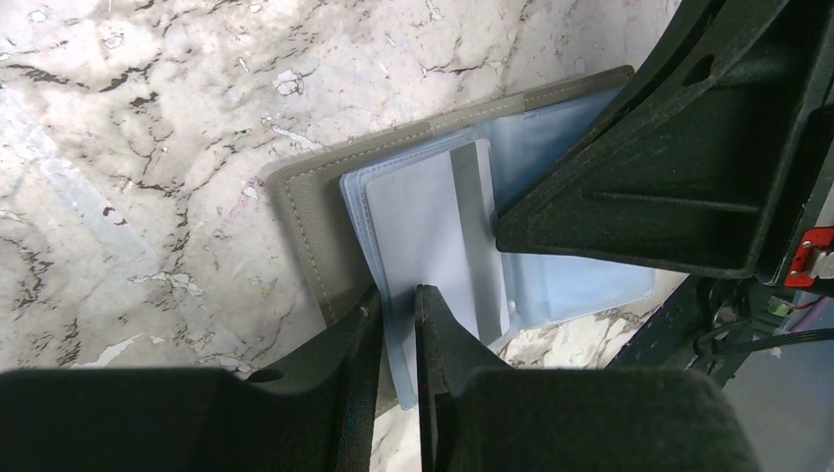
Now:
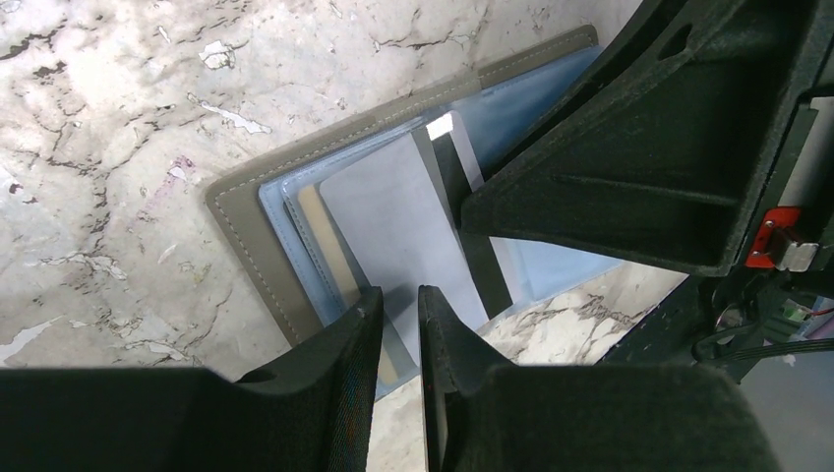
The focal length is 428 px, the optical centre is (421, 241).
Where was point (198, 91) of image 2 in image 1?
[270, 116]
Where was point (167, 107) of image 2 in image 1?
[243, 131]
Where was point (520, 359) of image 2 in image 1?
[546, 360]
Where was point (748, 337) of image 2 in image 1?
[741, 332]
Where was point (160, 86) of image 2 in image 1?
[238, 112]
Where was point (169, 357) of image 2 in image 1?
[237, 369]
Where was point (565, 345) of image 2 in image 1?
[584, 345]
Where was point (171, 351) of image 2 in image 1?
[239, 364]
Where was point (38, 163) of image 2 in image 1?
[130, 187]
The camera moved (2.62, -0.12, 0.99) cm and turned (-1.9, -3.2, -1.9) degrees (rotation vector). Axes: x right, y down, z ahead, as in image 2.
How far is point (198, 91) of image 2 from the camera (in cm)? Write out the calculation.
In image 1: (270, 116)
Lens distortion: small
Corrected for the turn = (270, 116) rotated by (1.9, 3.2, 1.9) degrees = (299, 98)
Shift in x = 299 - 198 = 101 px
Pixels from centre = 299 - 421 = -122 px
Depth = (focal length · move right - pixels from centre · move ahead) / shift = (428 · 2.62 - (-122) · 0.99) / 101 = (1121.36 - (-120.78)) / 101 = 1242.14 / 101 = 12.3 cm
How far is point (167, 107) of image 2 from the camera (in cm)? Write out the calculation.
In image 1: (243, 131)
Lens distortion: small
Corrected for the turn = (243, 131) rotated by (1.9, 3.2, 1.9) degrees = (273, 113)
Shift in x = 273 - 167 = 106 px
Pixels from centre = 273 - 421 = -148 px
Depth = (focal length · move right - pixels from centre · move ahead) / shift = (428 · 2.62 - (-148) · 0.99) / 106 = (1121.36 - (-146.52)) / 106 = 1267.88 / 106 = 12.0 cm
